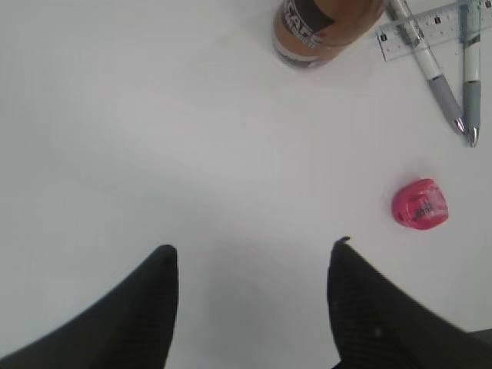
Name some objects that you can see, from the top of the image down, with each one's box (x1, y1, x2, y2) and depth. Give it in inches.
clear plastic ruler: [376, 0, 492, 62], 12.5 in
white and gray pen: [387, 0, 467, 134], 12.4 in
brown coffee bottle: [274, 0, 387, 68], 9.6 in
white and gray pen: [459, 0, 481, 148], 12.7 in
red round object: [392, 179, 449, 230], 12.1 in

